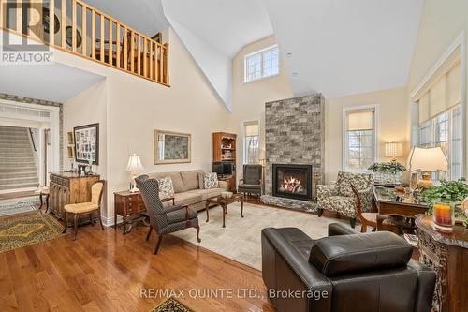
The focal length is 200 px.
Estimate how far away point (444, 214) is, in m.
1.430
